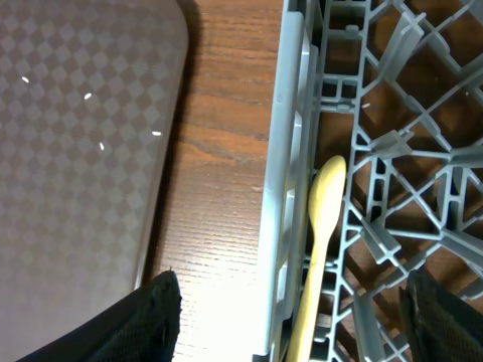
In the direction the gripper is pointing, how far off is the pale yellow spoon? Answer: ~113 millimeters
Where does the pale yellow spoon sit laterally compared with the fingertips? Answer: 24 millimeters to the right
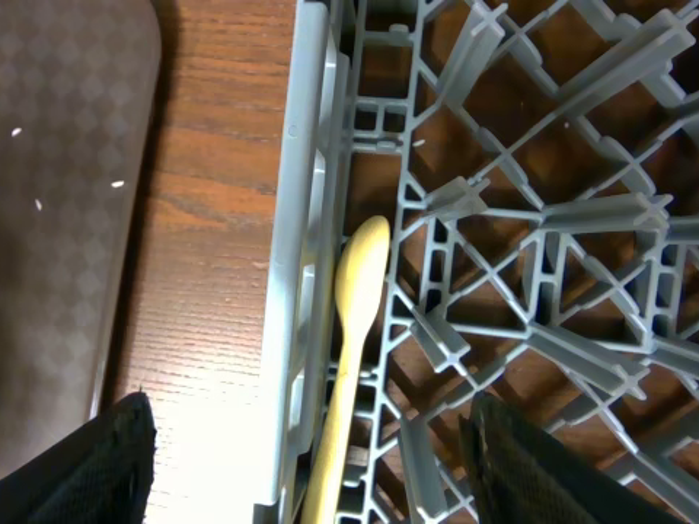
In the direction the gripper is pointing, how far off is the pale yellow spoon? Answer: ~116 millimeters
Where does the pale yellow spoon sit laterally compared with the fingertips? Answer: 25 millimeters to the right
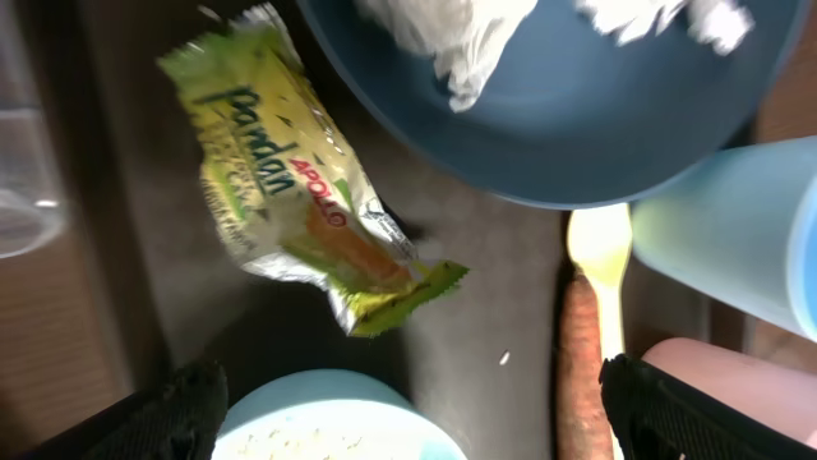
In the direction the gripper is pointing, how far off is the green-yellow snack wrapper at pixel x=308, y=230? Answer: ~69 millimeters
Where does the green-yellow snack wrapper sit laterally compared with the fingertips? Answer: 38 millimeters to the left
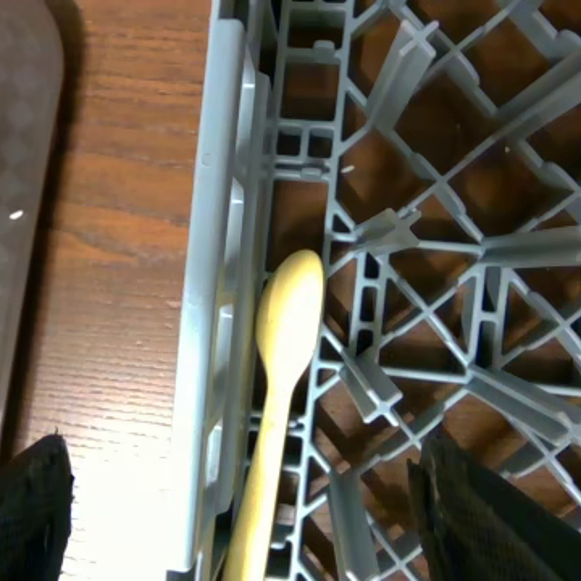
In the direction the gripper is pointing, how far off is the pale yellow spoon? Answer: ~118 millimeters
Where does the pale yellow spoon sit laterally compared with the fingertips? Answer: 22 millimeters to the right
